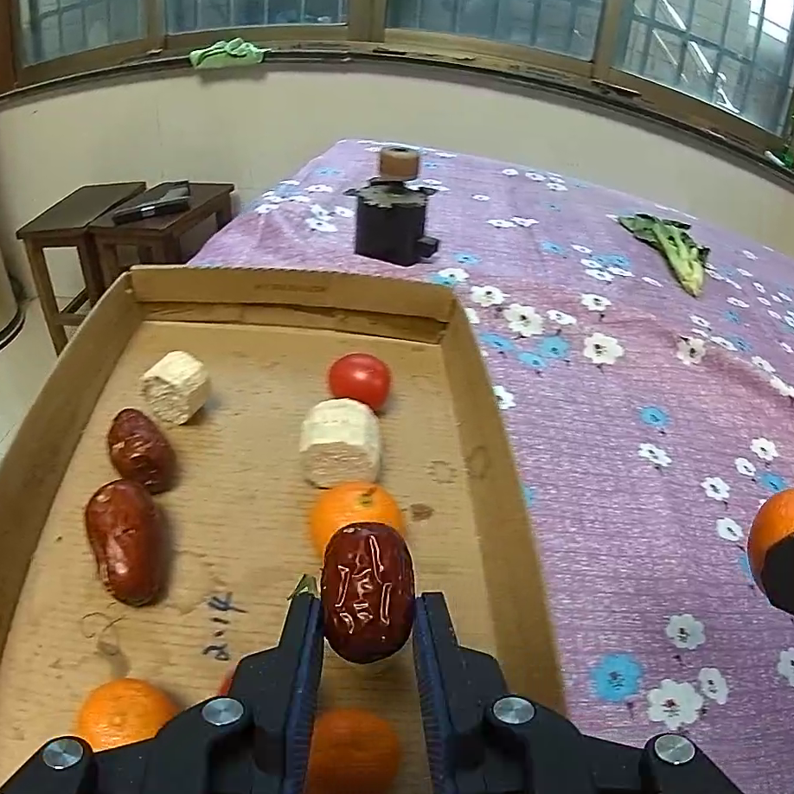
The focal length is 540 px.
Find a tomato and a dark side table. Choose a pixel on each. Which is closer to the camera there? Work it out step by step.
Tomato: at (360, 379), depth ≈ 25.8 cm
Dark side table: at (125, 233), depth ≈ 114.3 cm
Comparison: 25.8 < 114.3
Answer: tomato
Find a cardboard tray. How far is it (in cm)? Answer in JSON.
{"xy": [505, 458], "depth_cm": 22.0}
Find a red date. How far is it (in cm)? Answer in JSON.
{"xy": [368, 590], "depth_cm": 11.3}
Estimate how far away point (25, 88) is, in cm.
113.1
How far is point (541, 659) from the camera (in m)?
0.16
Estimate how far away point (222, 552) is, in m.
0.21
